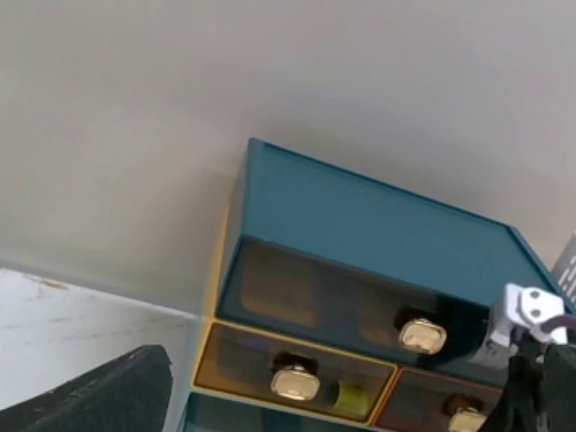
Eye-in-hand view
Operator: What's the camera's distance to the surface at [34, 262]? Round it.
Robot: 78 cm
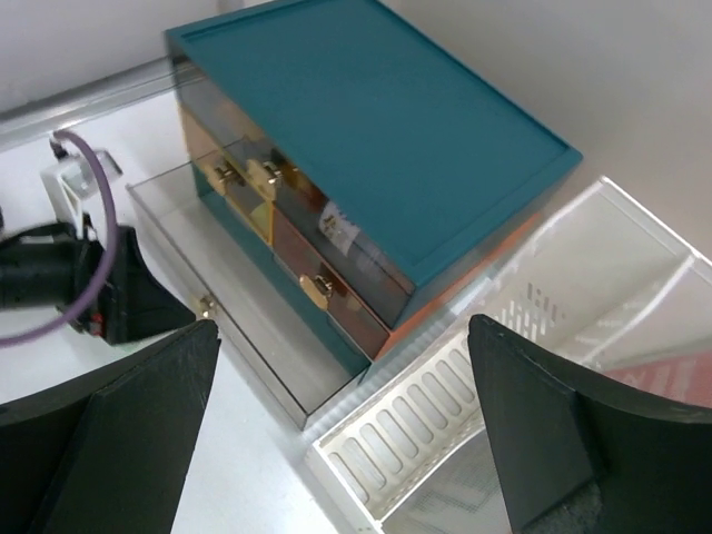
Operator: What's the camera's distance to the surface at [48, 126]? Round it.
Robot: 61 cm
